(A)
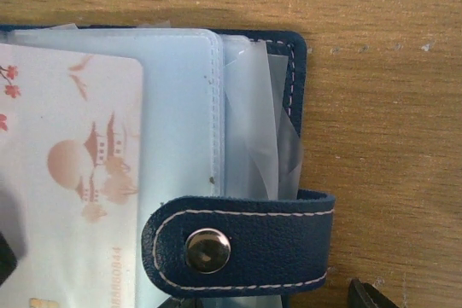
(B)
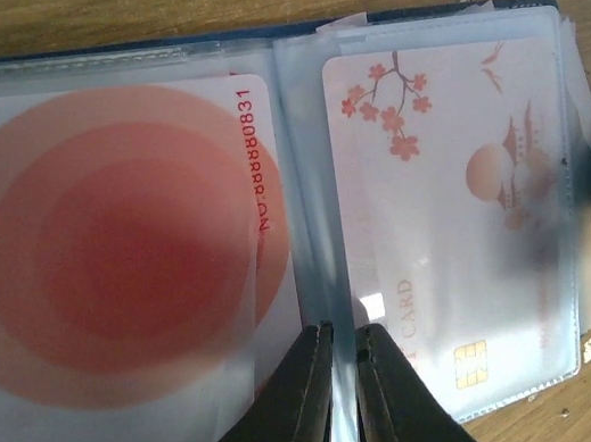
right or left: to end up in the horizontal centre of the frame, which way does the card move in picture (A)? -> right
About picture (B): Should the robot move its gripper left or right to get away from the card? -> left
